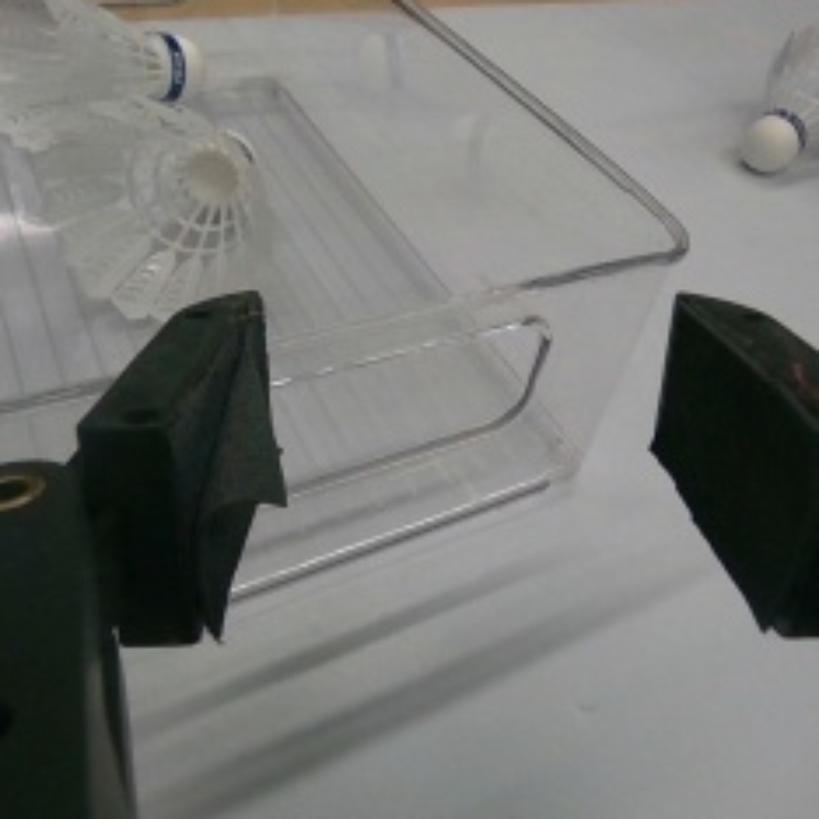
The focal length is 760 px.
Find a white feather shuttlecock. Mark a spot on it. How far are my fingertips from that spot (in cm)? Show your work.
Where the fingertips would meet: pixel (465, 366), depth ≈ 10.8 cm
White feather shuttlecock: pixel (166, 257), depth ≈ 24.1 cm
Ahead = object depth - fingertip depth = 24.1 - 10.8 = 13.3 cm
Right of the fingertips ≈ -8.9 cm
Down from the fingertips ≈ -4.1 cm
Straight-line distance = √(ahead² + right² + down²) = √(13.3² + (-8.9)² + (-4.1)²) = 16.5 cm
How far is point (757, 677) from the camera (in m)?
0.178
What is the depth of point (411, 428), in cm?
15.7
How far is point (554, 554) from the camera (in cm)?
19.3
